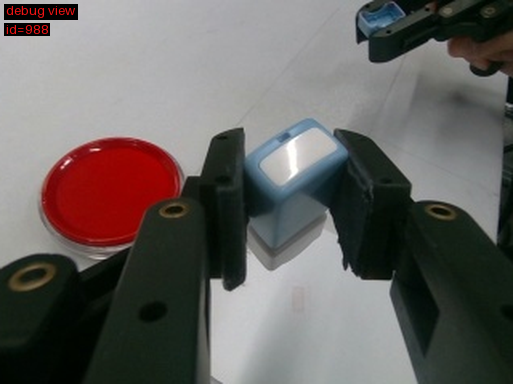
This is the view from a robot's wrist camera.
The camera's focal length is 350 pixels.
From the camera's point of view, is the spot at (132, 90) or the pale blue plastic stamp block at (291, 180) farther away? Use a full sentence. Depth comparison of the pale blue plastic stamp block at (291, 180) and the spot at (132, 90): the farther is the spot at (132, 90).
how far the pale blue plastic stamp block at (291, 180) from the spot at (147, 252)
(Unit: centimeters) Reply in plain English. Straight-line distance, the pale blue plastic stamp block at (291, 180) to the spot at (147, 252): 4.0 centimetres.
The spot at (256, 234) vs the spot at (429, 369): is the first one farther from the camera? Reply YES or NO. YES
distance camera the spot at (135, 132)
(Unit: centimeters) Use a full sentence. Relative to the camera, the spot at (135, 132) sits at a depth of 24.6 centimetres.
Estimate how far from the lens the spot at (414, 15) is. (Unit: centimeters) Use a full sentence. The spot at (414, 15) has a depth from the camera of 20.9 centimetres.
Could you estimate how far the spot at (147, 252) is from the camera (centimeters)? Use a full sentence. The picture puts the spot at (147, 252) at a depth of 6.1 centimetres.
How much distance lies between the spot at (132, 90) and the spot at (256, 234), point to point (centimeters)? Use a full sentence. The estimated distance from the spot at (256, 234) to the spot at (132, 90) is 21.5 centimetres.
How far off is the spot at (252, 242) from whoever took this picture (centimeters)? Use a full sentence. The spot at (252, 242) appears at a camera distance of 10.8 centimetres.
